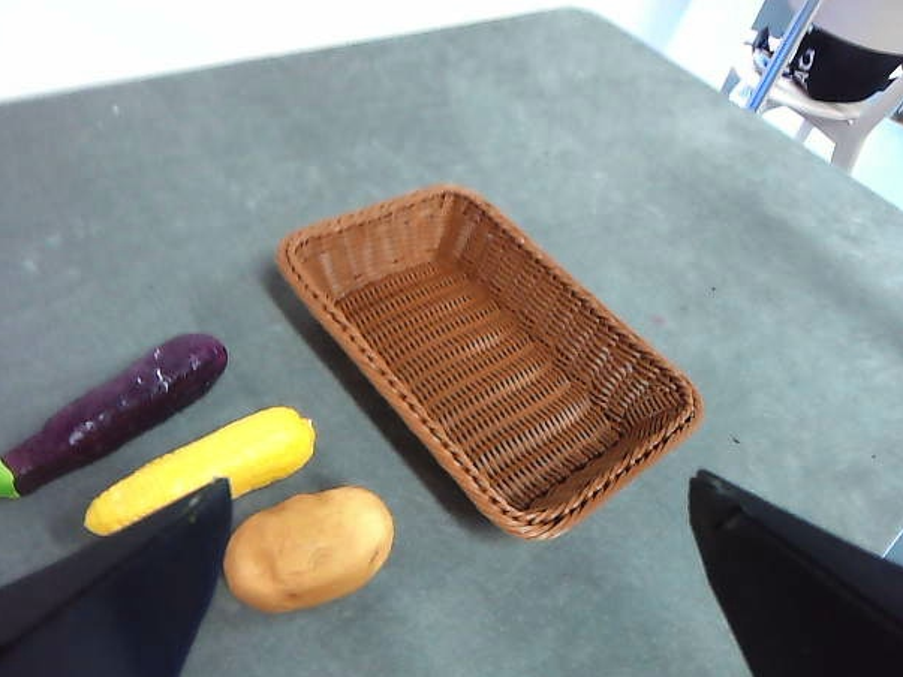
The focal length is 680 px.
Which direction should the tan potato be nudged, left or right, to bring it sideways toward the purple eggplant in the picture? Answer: left
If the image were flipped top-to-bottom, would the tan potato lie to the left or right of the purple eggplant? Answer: right
